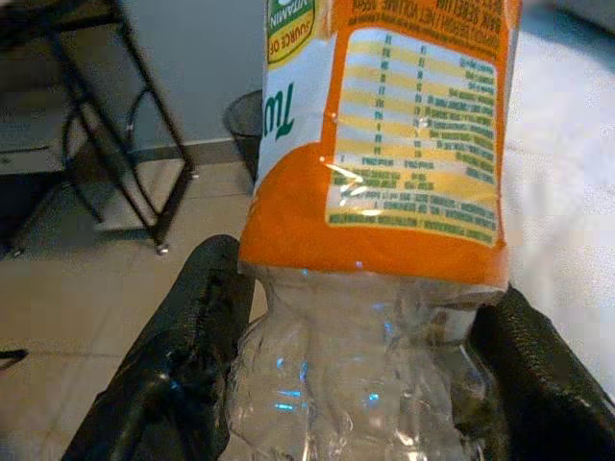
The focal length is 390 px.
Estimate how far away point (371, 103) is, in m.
0.063
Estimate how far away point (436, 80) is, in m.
0.064
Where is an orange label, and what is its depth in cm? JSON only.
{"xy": [381, 172], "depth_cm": 6.0}
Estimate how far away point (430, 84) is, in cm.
6.4
